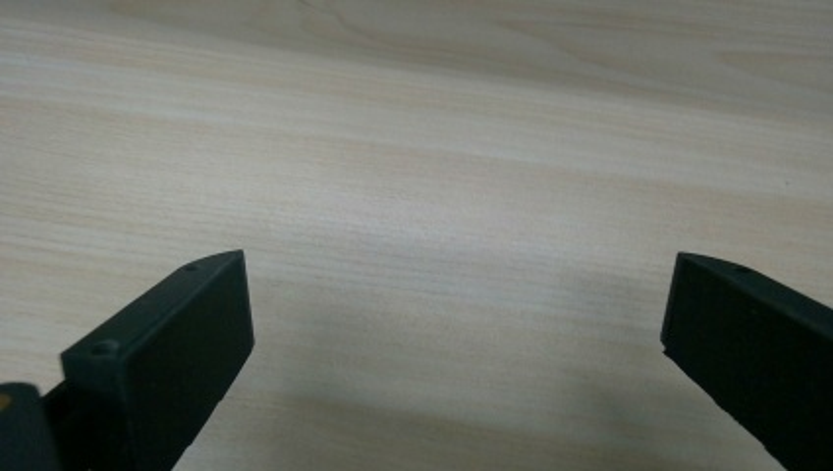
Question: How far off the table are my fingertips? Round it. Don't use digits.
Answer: three centimetres

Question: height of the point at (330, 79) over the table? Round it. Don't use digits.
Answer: zero centimetres

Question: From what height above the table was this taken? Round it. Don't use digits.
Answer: thirteen centimetres

